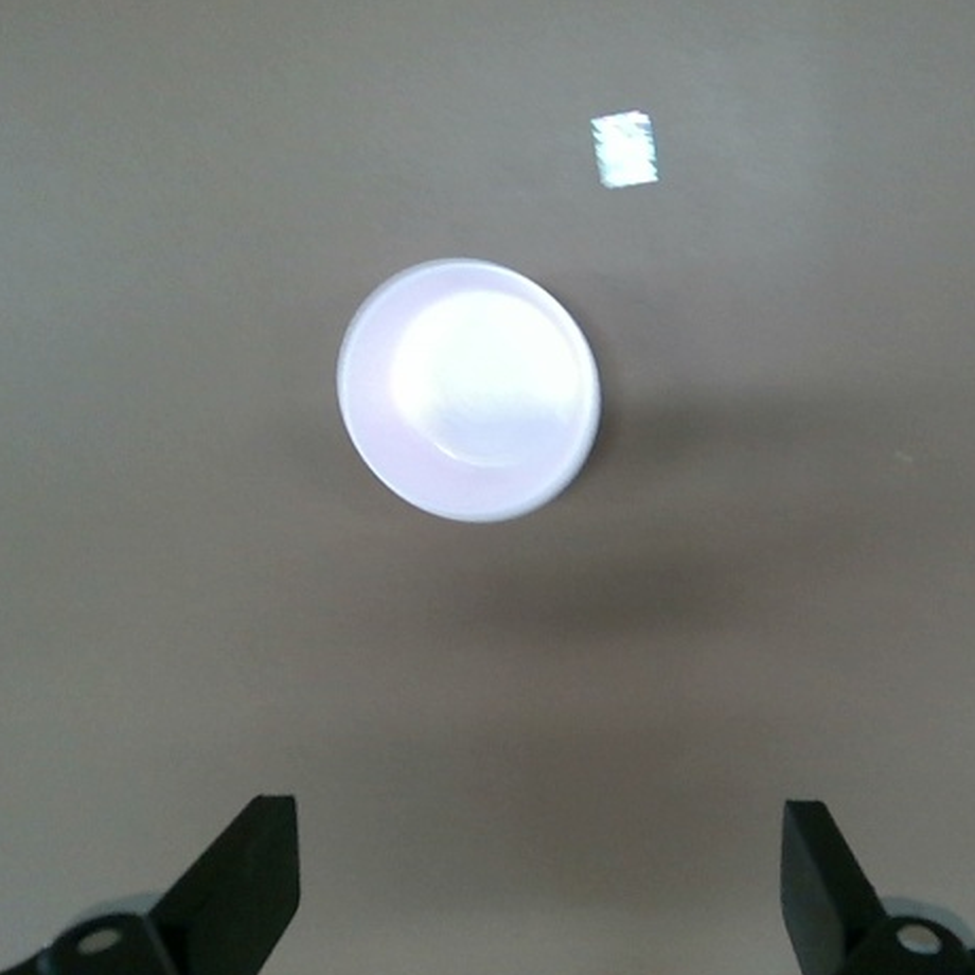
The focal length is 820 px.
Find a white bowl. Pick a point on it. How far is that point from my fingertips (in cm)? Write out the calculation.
Where the fingertips would meet: pixel (544, 815), depth ~ 16.4 cm
White bowl: pixel (469, 378), depth ~ 41.5 cm
Ahead = object depth - fingertip depth = 41.5 - 16.4 = 25.1 cm
Right of the fingertips ~ -5.3 cm
Down from the fingertips ~ -12.6 cm
Distance = sqrt(ahead**2 + right**2 + down**2) = sqrt(25.1**2 + (-5.3)**2 + (-12.6)**2) = 28.6 cm
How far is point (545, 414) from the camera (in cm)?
41.8
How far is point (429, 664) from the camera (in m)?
0.46
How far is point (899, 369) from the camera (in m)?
0.41
